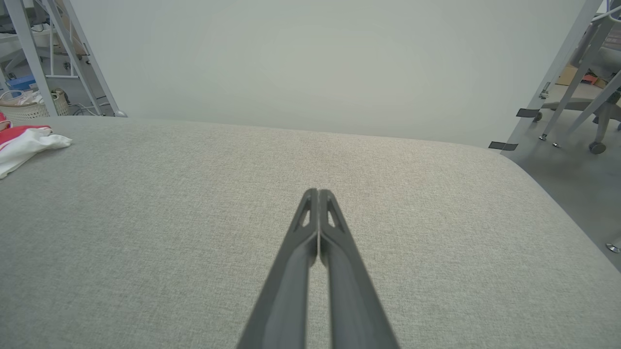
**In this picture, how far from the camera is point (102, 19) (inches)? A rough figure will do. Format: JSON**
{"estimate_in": 24}

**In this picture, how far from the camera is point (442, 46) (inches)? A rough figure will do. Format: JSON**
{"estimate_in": 19}

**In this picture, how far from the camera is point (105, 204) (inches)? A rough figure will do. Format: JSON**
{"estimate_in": 11}

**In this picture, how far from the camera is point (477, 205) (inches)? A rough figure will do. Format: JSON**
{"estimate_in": 12}

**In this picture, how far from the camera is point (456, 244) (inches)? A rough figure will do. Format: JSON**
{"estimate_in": 10}

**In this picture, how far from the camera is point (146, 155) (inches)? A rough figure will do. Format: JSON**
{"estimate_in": 14}

